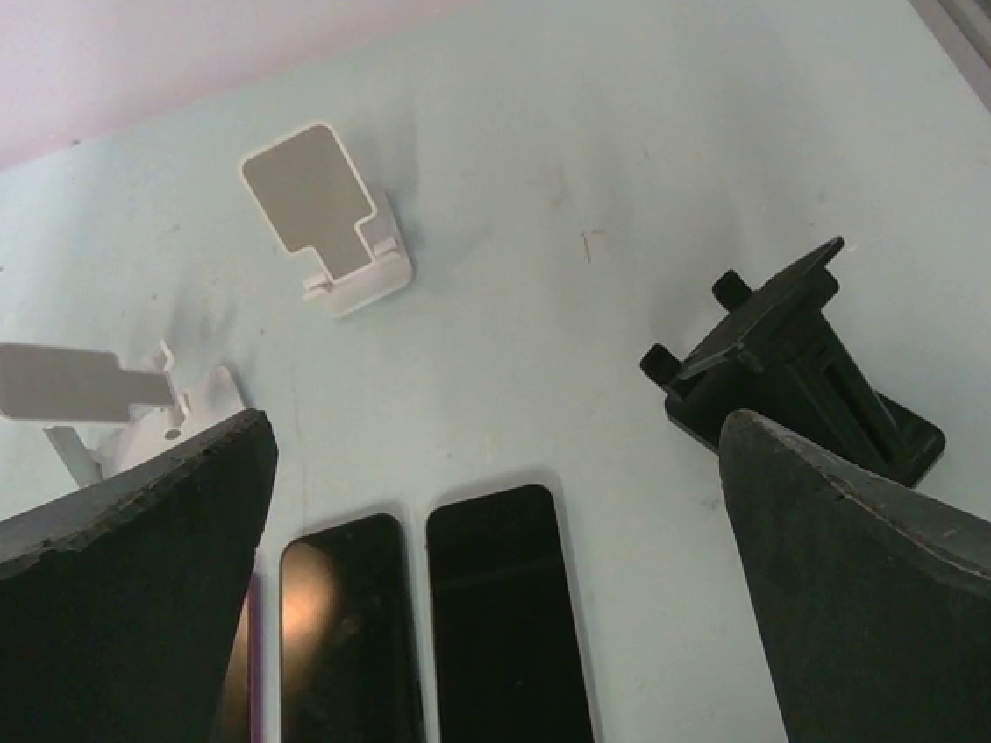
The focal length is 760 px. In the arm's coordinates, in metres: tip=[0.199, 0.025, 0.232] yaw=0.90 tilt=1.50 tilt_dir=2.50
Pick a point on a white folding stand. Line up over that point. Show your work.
White folding stand: at (328, 216)
Where the gripper would land: (666, 666)
Offset right in the picture ~ -0.166 m
Offset up in the picture ~ 0.261 m
Picture right, in the arm's axes = (cos(yaw), sin(yaw)) = (cos(0.90), sin(0.90)) = (0.622, 0.783)
Picture up, in the arm's axes = (-sin(yaw), cos(yaw)) = (-0.783, 0.622)
Move = offset right * picture right + offset up * picture up = -0.166 * (0.622, 0.783) + 0.261 * (-0.783, 0.622) = (-0.308, 0.032) m
Goal = tip + move = (0.199, 0.025) + (-0.308, 0.032) = (-0.109, 0.057) m
Length of the move = sqrt((-0.308)**2 + 0.032**2) = 0.310 m
Already lined up (within 0.02 m)? 0.310 >= 0.02, so no
